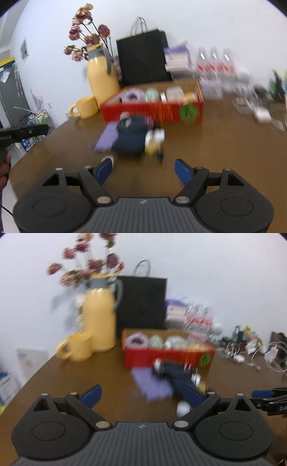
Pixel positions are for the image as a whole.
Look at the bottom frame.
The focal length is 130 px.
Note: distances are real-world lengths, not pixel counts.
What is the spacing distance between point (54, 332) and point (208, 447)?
95.4 cm

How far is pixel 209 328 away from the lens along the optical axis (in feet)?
2.38

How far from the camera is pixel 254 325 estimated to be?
748 mm

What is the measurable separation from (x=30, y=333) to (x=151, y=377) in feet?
3.18

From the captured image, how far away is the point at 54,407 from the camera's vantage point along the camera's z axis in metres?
0.07

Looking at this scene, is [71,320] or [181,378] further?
[71,320]

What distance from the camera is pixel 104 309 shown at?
0.46 metres

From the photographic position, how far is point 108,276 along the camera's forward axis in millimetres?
436

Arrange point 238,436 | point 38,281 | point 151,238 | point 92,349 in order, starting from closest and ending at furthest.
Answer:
point 238,436, point 92,349, point 151,238, point 38,281

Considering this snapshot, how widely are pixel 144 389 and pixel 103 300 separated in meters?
0.34

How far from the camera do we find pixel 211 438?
4.5 centimetres

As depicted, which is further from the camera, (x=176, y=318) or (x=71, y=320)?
(x=71, y=320)

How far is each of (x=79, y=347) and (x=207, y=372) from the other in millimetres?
450

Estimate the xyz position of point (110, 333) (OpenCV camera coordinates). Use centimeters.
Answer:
(-13.0, -7.1, 51.7)

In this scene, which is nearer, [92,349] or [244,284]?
[92,349]

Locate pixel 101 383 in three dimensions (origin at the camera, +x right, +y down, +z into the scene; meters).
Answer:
(-0.111, 0.085, 0.339)

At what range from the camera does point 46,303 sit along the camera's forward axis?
670 millimetres

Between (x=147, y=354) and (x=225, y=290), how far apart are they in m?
0.70

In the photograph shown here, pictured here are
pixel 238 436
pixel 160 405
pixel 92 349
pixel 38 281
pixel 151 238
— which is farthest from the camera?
pixel 38 281

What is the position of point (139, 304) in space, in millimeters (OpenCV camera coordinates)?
(-15, -226, 609)

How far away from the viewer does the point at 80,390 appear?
302 millimetres

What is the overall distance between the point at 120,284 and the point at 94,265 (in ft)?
0.51

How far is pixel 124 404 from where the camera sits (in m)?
0.28
